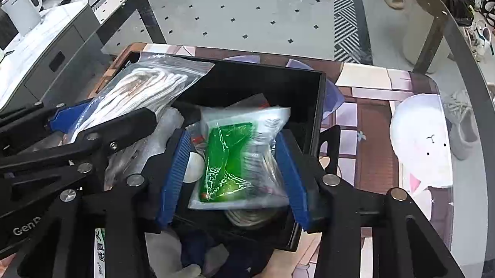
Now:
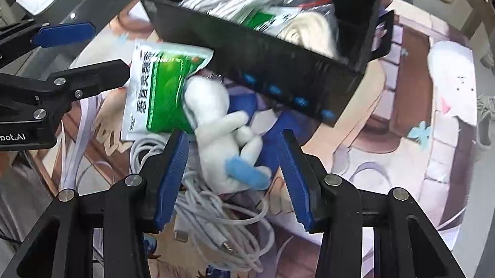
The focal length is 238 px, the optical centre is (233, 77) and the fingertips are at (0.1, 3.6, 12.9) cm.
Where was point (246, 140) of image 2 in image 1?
out of view
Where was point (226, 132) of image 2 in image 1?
out of view
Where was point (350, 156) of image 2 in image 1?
[310, 273]
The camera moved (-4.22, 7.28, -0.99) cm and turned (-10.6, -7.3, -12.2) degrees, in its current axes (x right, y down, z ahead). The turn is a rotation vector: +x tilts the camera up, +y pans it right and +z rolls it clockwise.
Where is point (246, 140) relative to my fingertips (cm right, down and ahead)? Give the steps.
Same point in image 1: out of view, so can't triangulate
Depth ≈ 14.8 cm
Right of the camera ≈ 0.8 cm
Down from the camera ≈ 4.1 cm
Offset = (right, down, depth) - fingertips = (0.8, 4.1, 14.8) - (0.1, 3.6, 12.9) = (0.7, 0.5, 1.9) cm
Between the fingers? no
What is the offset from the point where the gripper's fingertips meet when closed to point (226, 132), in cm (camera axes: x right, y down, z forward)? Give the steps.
Same point in image 1: out of view, so can't triangulate
Depth ≈ 14.5 cm
Right of the camera = (x - centre x) × depth / focal length = (226 - 233) × 14.5 / 238 = -0.4 cm
Down from the camera = (y - centre y) × depth / focal length = (132 - 77) × 14.5 / 238 = 3.4 cm
Offset = (right, down, depth) - fingertips = (-0.4, 3.4, 14.5) - (0.1, 3.6, 12.9) = (-0.5, -0.2, 1.6) cm
Between the fingers? no
